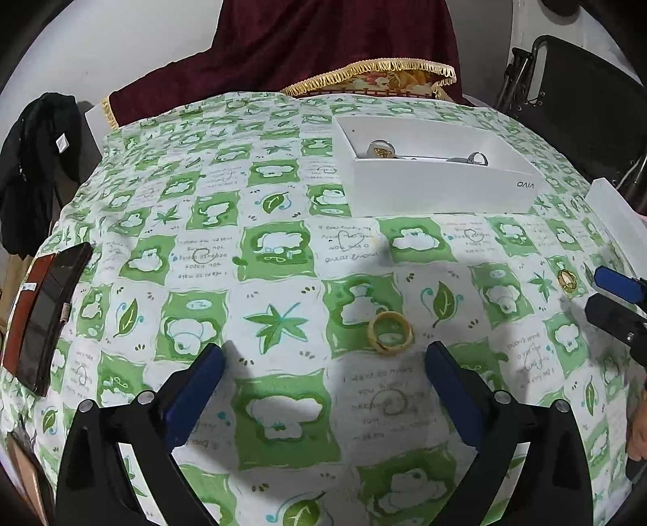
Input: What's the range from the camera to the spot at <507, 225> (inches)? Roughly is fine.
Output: 7 in, roughly.
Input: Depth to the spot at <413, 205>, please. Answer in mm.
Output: It's about 165 mm away.
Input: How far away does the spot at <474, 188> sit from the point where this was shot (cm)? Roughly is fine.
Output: It's 16 cm away.
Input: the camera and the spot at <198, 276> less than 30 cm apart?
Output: yes
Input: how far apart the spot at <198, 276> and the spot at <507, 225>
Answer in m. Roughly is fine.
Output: Somewhere around 0.24 m.
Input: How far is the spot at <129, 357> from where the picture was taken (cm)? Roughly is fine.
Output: About 10 cm from the camera.
